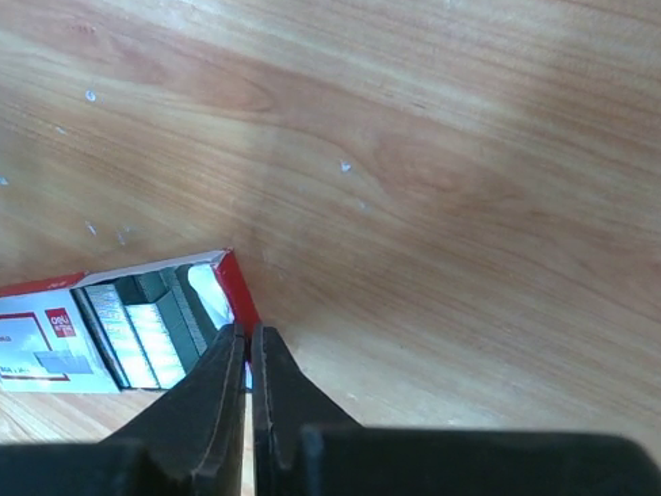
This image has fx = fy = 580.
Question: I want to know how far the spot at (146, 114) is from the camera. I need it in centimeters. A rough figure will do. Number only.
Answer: 14

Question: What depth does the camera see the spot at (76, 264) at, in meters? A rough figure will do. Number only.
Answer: 0.17

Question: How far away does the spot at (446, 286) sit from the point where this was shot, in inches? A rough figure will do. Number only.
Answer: 5

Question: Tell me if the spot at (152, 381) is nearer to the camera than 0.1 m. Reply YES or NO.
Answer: NO

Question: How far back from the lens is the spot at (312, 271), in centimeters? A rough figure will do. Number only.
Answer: 14

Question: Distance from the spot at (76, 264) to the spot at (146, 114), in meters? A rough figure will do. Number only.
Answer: 0.06

